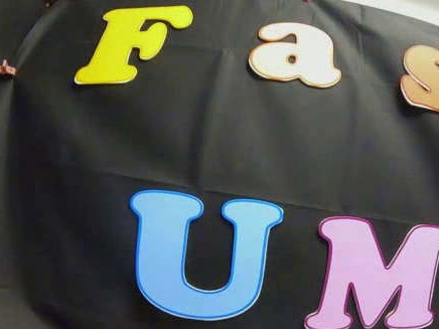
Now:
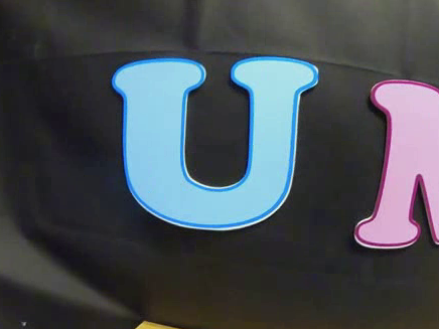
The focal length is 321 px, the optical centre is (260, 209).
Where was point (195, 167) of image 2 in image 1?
[191, 275]
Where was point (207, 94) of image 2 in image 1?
[203, 223]
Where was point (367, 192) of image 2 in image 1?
[313, 294]
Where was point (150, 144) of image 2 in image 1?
[157, 253]
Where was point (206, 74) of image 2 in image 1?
[204, 209]
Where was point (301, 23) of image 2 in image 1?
[274, 171]
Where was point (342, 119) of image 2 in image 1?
[298, 244]
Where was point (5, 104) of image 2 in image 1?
[27, 193]
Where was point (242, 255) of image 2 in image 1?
out of view
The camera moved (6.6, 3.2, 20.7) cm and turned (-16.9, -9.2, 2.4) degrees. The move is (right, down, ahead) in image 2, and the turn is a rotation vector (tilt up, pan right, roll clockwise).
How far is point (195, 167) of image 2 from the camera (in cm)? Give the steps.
Same point in image 1: (191, 275)
Lens distortion: too large to triangulate
Depth ≈ 50.2 cm
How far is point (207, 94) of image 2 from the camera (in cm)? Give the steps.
Same point in image 1: (203, 223)
Lens distortion: too large to triangulate
Depth ≈ 46.4 cm
